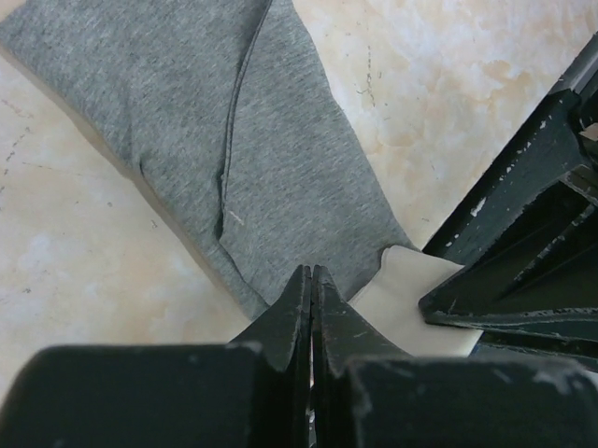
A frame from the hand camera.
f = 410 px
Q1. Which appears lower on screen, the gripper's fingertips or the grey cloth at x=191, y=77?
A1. The gripper's fingertips

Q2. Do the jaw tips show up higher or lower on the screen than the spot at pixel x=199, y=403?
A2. Higher

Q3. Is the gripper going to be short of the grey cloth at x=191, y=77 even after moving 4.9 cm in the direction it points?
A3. Yes

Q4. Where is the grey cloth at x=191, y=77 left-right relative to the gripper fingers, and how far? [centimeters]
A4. Left 5.1 cm

